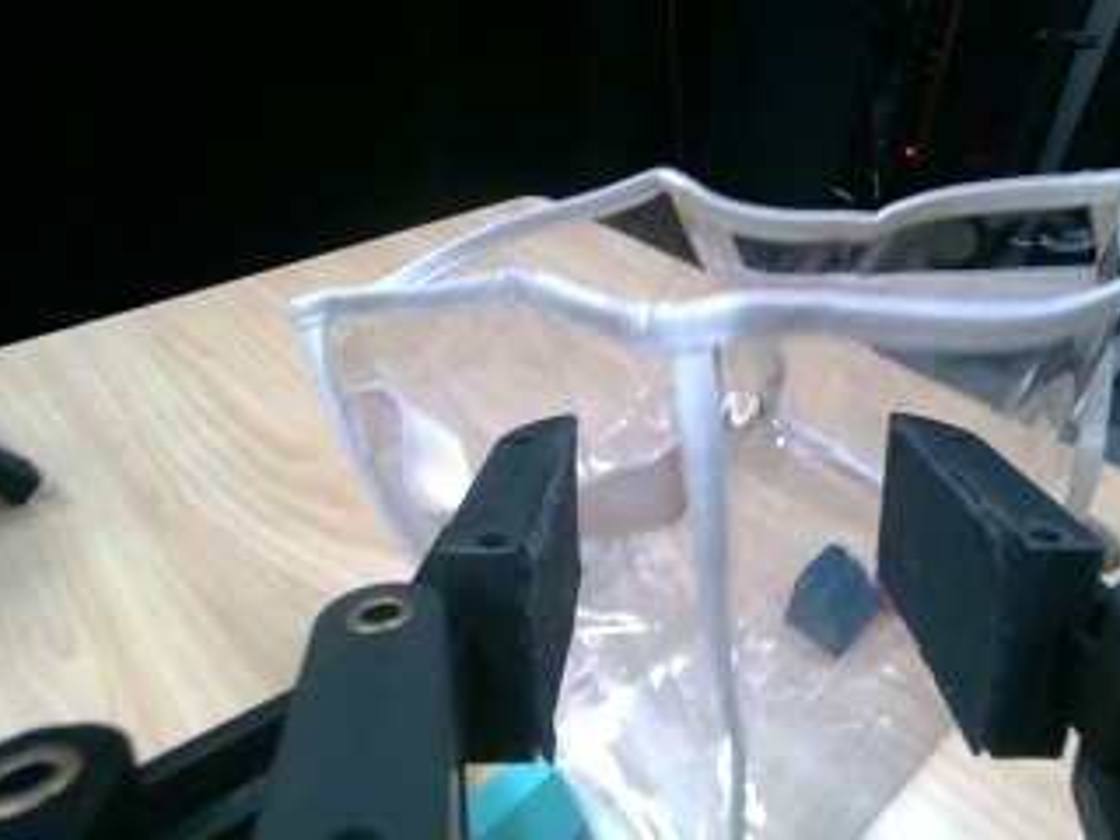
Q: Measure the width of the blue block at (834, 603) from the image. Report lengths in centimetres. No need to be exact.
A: 4 cm
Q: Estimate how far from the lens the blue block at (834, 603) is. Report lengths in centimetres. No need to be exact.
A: 34 cm
